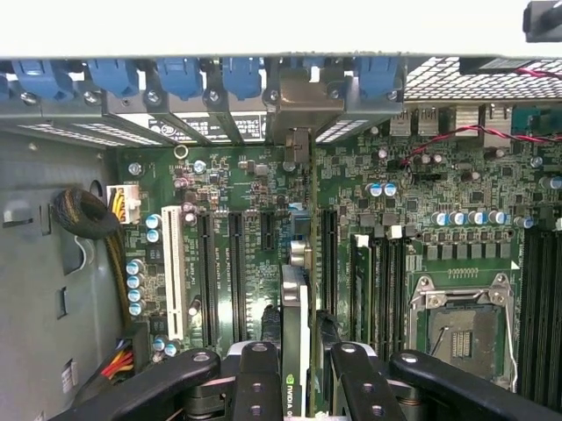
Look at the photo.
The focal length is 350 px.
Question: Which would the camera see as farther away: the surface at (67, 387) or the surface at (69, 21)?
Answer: surface at (67, 387)

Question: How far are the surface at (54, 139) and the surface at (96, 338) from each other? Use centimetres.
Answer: 11.6

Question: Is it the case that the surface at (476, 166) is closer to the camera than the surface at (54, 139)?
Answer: no

